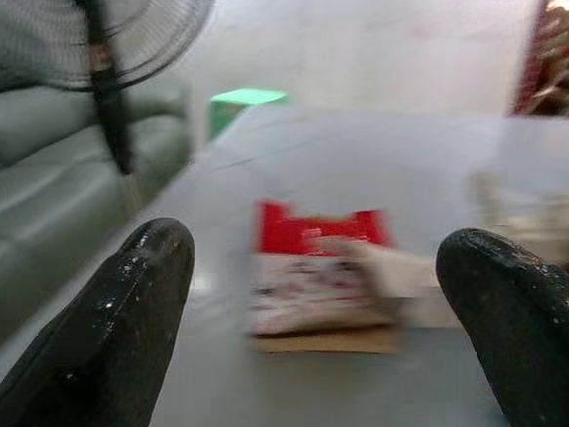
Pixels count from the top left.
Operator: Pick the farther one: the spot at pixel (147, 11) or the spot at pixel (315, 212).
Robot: spot at pixel (147, 11)
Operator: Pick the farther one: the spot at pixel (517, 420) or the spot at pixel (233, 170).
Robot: spot at pixel (233, 170)
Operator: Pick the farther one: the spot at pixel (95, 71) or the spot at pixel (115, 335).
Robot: spot at pixel (95, 71)
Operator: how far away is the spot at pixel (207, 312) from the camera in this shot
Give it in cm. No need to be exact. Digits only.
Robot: 26
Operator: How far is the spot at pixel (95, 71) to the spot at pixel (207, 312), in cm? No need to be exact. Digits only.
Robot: 58
